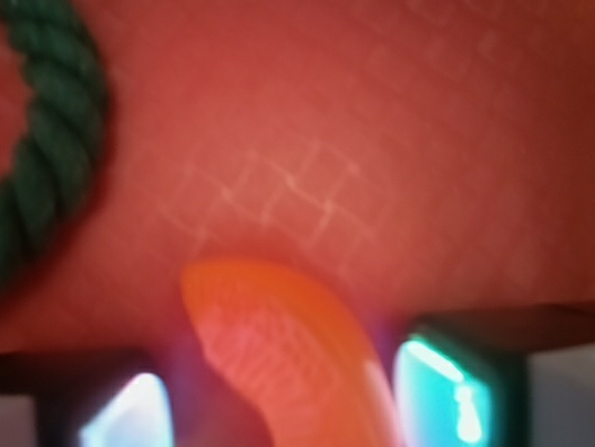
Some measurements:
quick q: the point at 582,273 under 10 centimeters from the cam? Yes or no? Yes
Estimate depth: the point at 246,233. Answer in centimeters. 6.4 centimeters from the camera.
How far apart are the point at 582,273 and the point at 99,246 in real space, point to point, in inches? ~3.6 inches
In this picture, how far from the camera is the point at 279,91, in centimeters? Roughly 6.7 centimeters from the viewpoint.
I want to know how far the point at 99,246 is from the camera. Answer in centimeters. 6.1 centimeters.
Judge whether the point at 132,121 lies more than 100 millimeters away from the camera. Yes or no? No
